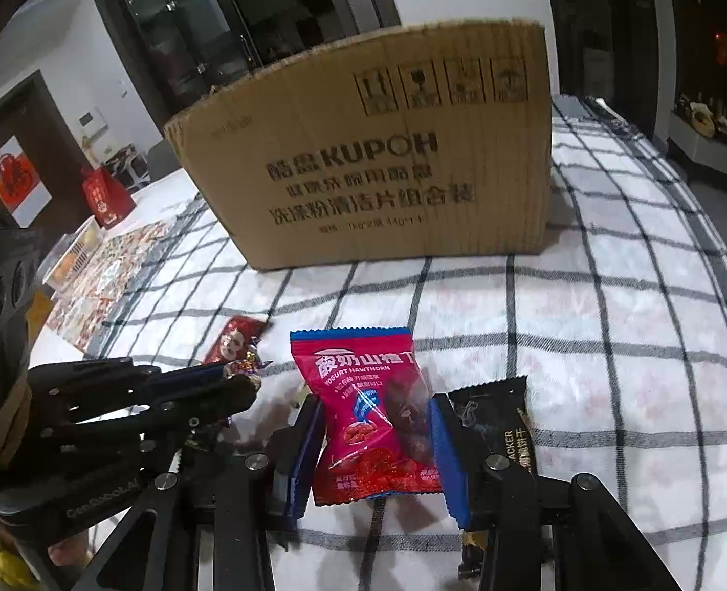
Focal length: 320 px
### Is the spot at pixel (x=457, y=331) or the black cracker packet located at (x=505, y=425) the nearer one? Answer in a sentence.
Between the spot at pixel (x=457, y=331) and the black cracker packet located at (x=505, y=425), the one more in the foreground is the black cracker packet located at (x=505, y=425).

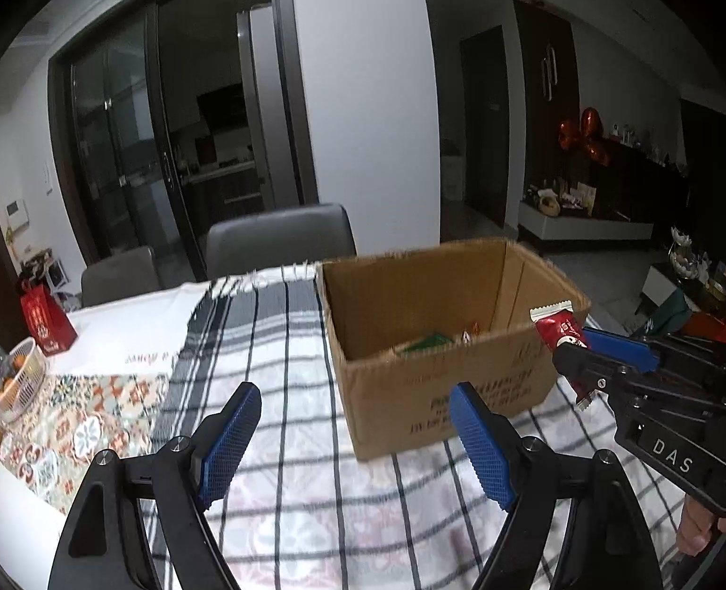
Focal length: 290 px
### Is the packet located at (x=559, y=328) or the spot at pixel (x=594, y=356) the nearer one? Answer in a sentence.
Between the packet located at (x=559, y=328) and the spot at pixel (x=594, y=356), the one more in the foreground is the spot at pixel (x=594, y=356).

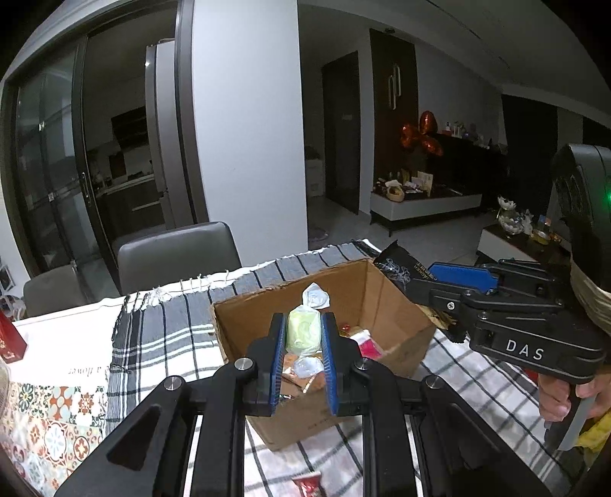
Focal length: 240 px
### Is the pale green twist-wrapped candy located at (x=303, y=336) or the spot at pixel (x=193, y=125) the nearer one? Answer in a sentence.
Between the pale green twist-wrapped candy located at (x=303, y=336) and the spot at pixel (x=193, y=125), the one more in the foreground is the pale green twist-wrapped candy located at (x=303, y=336).

